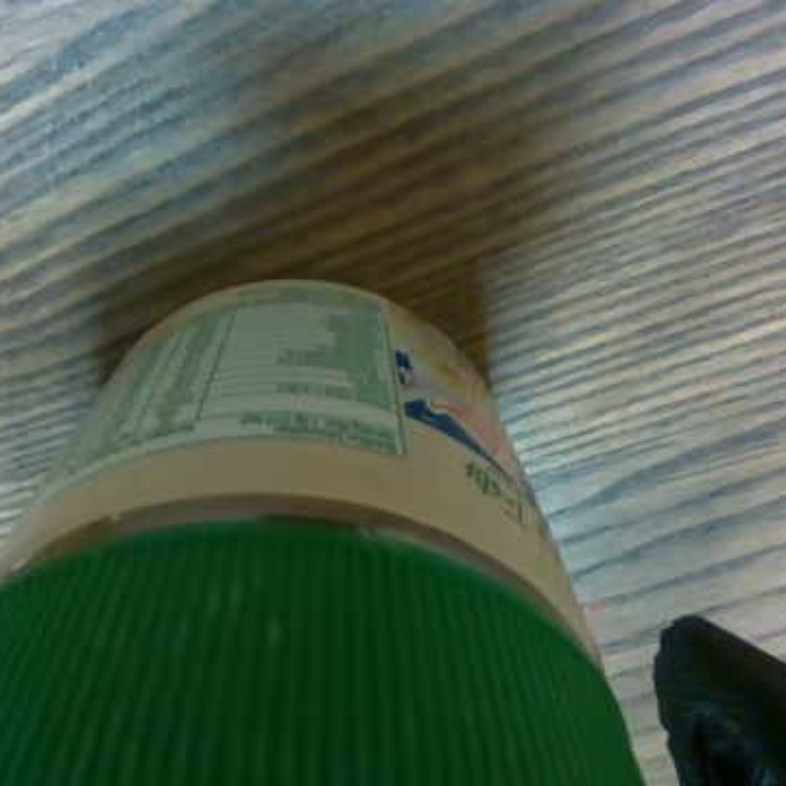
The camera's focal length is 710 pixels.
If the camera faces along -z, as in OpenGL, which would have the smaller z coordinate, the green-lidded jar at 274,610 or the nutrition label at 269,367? the nutrition label
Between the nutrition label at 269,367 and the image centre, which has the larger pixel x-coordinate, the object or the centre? the centre
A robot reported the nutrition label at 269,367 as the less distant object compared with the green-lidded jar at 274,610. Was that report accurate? no
